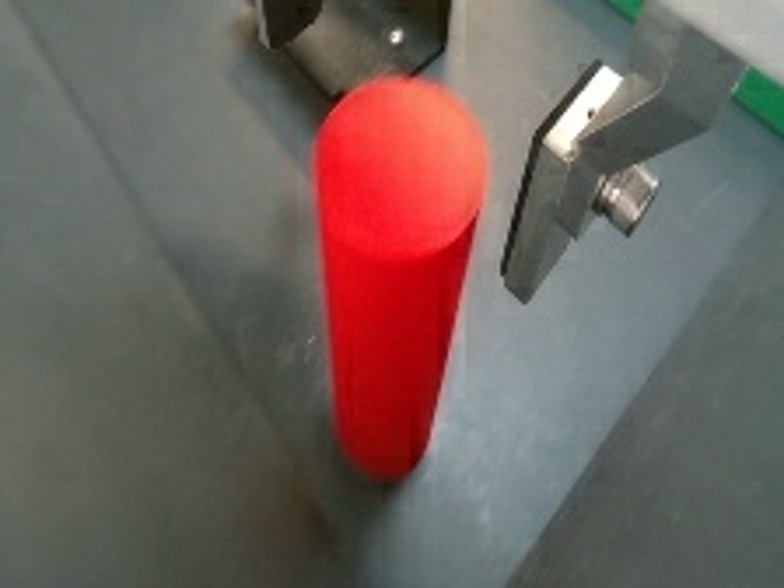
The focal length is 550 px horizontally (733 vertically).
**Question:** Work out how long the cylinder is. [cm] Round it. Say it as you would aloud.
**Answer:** Fifteen centimetres.

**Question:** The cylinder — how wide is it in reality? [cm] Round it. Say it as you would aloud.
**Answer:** Four centimetres.

